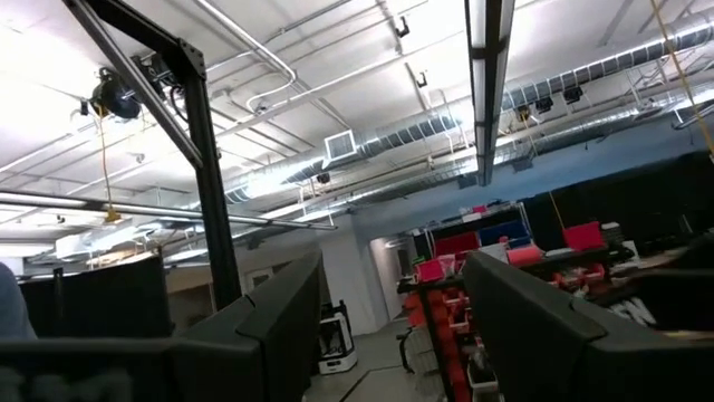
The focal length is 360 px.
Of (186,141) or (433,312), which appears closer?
(186,141)

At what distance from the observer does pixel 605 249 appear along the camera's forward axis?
175.3 cm

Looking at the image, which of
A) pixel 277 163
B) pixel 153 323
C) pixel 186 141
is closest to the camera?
pixel 186 141

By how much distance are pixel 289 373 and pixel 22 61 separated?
3102 millimetres

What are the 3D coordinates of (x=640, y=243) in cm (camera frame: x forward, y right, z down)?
(362.8, 288.8, 41.6)

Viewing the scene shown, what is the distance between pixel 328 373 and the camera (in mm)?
4881

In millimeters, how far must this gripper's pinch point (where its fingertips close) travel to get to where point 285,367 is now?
49

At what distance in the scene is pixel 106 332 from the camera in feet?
5.664

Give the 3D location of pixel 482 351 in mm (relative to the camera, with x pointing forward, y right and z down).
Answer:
(1974, 685, 817)

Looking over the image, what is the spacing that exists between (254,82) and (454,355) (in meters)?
2.580

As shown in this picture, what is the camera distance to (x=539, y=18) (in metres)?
2.828

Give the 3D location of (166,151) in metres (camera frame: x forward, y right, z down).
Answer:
(3.495, -1.880, -0.509)

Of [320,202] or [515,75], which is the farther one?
[320,202]

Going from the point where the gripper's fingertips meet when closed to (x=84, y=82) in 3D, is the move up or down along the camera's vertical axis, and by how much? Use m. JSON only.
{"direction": "up", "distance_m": 0.861}

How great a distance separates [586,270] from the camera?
179.0 centimetres

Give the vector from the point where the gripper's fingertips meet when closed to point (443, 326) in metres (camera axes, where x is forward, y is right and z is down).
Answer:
(2.160, 0.527, 0.763)

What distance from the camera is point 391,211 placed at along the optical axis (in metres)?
5.574

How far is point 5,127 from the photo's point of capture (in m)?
2.682

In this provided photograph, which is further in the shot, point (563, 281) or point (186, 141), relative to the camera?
point (563, 281)

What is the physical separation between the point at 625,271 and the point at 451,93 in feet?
7.485

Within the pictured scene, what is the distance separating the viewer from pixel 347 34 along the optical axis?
8.755 ft

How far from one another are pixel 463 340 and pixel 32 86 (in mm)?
3237

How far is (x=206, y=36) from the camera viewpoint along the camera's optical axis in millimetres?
2412

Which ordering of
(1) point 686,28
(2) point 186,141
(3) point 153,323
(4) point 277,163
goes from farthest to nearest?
(4) point 277,163 > (1) point 686,28 > (3) point 153,323 > (2) point 186,141

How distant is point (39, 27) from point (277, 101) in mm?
1686

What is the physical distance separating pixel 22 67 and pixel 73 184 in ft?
5.837

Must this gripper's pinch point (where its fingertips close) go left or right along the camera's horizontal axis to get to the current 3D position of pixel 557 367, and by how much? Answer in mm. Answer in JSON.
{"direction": "right", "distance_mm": 25}
